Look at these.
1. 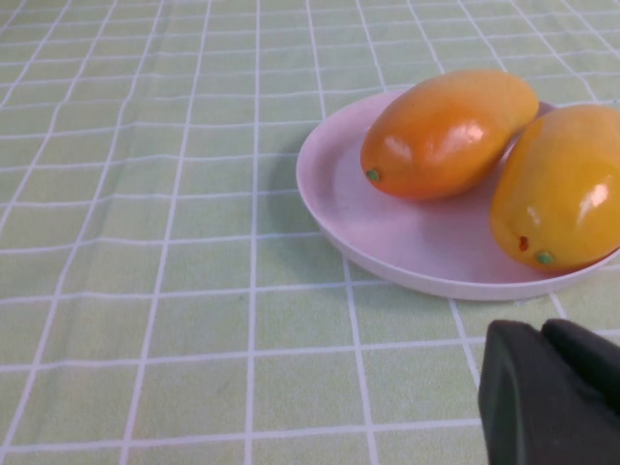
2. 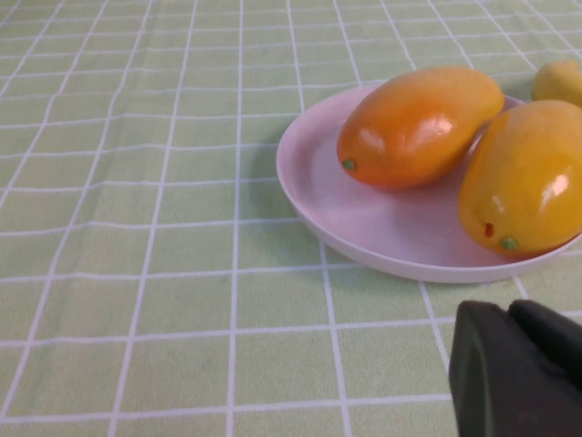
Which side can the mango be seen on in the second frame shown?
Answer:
right
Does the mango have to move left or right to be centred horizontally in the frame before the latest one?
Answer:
left
